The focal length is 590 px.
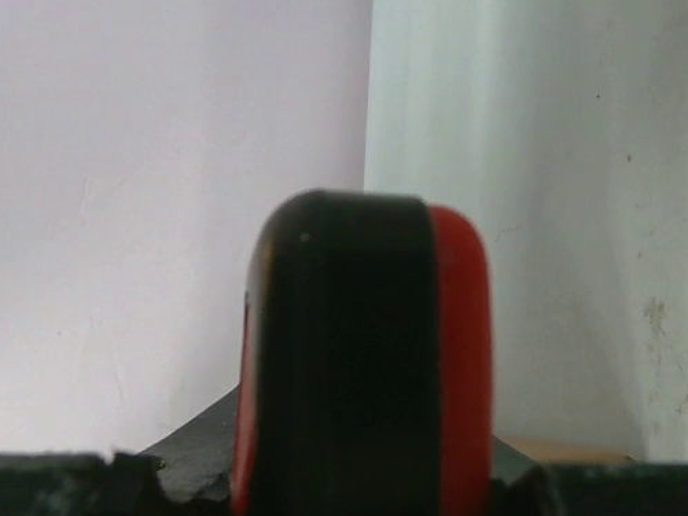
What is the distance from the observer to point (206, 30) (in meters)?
0.756

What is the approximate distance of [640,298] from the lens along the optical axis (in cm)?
22.4

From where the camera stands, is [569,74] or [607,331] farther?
[569,74]

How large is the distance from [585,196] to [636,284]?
5.3cm

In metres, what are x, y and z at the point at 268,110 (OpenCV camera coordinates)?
(-0.097, -0.189, 0.766)

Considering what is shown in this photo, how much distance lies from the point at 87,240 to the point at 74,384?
17.6 centimetres

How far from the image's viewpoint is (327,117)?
780 millimetres

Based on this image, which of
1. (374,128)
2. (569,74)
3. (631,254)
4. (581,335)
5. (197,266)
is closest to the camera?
(631,254)

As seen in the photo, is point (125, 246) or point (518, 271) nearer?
point (518, 271)

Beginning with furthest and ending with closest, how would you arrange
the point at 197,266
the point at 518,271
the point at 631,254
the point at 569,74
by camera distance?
1. the point at 197,266
2. the point at 518,271
3. the point at 569,74
4. the point at 631,254

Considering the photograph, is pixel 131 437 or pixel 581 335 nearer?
pixel 581 335

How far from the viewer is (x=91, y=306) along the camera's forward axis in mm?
711

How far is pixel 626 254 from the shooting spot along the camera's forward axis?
9.24 inches

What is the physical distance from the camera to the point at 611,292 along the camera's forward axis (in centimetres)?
24.1

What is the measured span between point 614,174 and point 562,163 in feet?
0.137

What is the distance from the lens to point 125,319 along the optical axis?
0.718 meters

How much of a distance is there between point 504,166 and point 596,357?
0.453 ft

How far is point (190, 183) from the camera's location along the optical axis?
29.21 inches

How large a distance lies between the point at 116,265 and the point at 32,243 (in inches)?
3.92

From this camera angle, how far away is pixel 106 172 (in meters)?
0.722

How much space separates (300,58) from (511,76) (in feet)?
1.588

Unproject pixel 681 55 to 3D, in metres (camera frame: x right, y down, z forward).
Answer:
(0.120, -0.072, 0.214)

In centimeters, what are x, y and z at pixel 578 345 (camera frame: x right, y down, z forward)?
(10.4, 3.9, 26.1)
